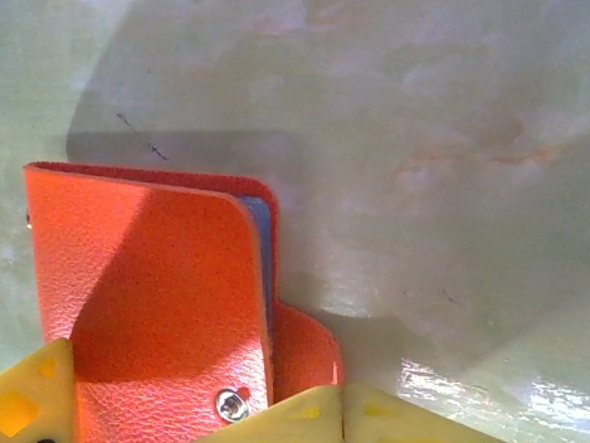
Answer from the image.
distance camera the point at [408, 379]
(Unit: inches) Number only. 4.4
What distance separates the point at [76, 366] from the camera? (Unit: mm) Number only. 135
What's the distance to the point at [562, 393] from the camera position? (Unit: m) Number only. 0.099
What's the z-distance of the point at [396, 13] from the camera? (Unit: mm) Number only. 97
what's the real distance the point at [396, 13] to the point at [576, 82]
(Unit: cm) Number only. 3.7
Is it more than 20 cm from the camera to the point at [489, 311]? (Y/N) N
